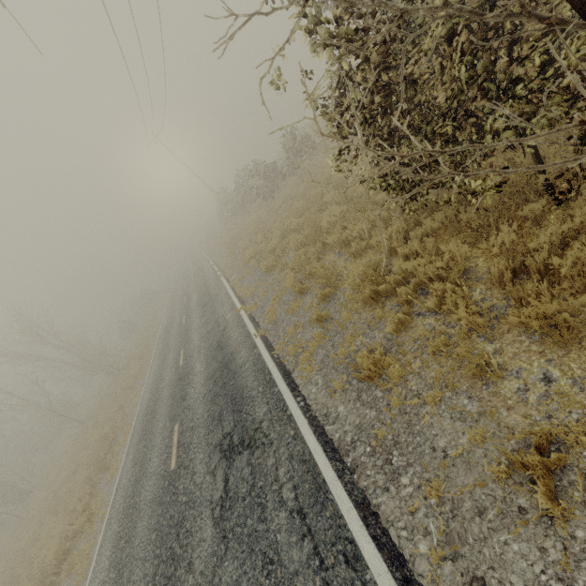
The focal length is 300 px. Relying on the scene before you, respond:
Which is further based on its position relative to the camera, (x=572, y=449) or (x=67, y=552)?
(x=67, y=552)

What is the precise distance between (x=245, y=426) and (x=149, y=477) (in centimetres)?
423

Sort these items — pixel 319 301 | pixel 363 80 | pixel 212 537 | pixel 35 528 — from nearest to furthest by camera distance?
1. pixel 363 80
2. pixel 212 537
3. pixel 319 301
4. pixel 35 528

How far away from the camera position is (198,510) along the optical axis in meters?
5.67

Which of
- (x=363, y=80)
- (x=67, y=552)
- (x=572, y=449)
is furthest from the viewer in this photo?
(x=67, y=552)

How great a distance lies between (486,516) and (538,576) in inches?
19.0

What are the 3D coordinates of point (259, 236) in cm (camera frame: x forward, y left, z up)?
(1594, 181, 300)

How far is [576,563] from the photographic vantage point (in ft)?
7.39

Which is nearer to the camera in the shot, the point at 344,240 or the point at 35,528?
the point at 344,240

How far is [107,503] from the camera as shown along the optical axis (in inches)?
407

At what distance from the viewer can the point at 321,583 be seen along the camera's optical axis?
3.30m

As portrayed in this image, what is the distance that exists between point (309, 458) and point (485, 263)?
4.05 meters

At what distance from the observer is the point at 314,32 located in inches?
123

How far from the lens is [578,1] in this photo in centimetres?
163

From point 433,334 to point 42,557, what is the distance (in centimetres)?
1601

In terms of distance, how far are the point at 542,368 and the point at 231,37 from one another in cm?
422

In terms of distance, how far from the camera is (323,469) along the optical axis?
426 cm

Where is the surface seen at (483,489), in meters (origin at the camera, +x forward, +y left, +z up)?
(2.93, -1.85, -1.91)

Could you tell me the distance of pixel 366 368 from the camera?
4704mm

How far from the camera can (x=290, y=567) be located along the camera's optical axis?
144 inches

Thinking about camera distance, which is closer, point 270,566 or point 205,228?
point 270,566

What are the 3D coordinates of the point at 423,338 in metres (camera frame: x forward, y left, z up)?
(4.55, -1.96, -0.69)
